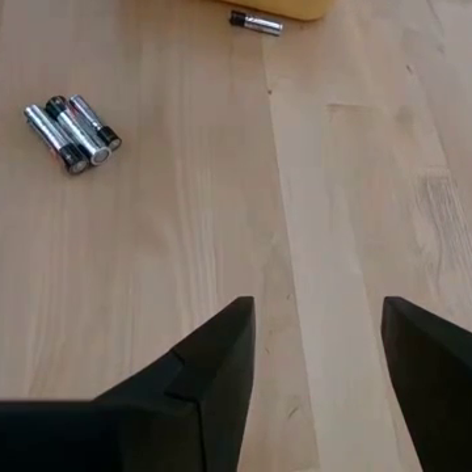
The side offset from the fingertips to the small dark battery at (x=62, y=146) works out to 14.1 centimeters left.
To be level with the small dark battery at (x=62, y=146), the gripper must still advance 15.9 centimeters.
